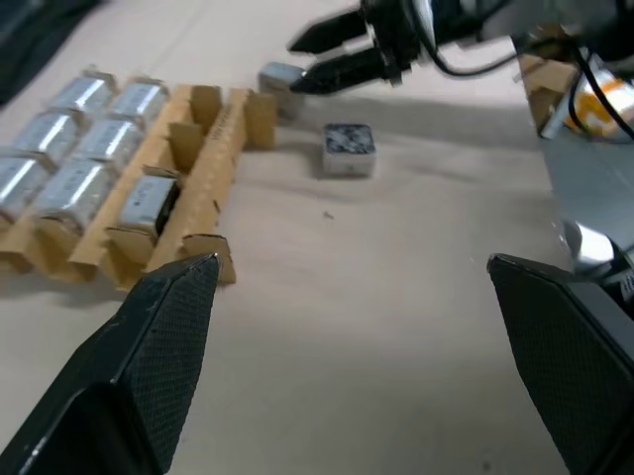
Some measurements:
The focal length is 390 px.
the spot at pixel 195,325 camera depth - 0.086 m
distance from camera to the spot at pixel 382,57 - 0.289 m
camera-to-spot at pixel 425,157 distance - 0.332 m
Euclidean distance the spot at pixel 449,158 to the spot at pixel 385,170 - 0.060 m
distance from camera to the spot at pixel 67,167 - 0.236 m
depth to the spot at pixel 151,165 - 0.261 m
